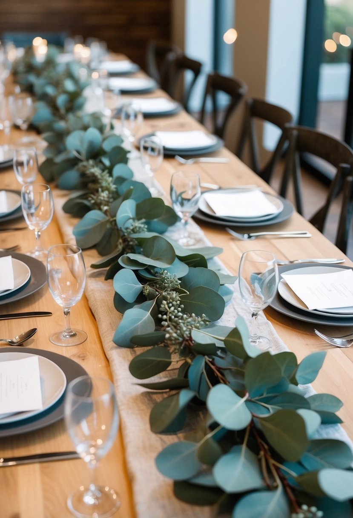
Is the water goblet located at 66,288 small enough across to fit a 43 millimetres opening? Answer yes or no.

No.

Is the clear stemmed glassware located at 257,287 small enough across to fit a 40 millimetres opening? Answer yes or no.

No.

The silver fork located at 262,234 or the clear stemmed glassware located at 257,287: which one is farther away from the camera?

The silver fork.

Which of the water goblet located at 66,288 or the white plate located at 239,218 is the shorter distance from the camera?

The water goblet.

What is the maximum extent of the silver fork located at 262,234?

8.4 inches.

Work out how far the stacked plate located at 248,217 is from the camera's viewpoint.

93.6 inches.

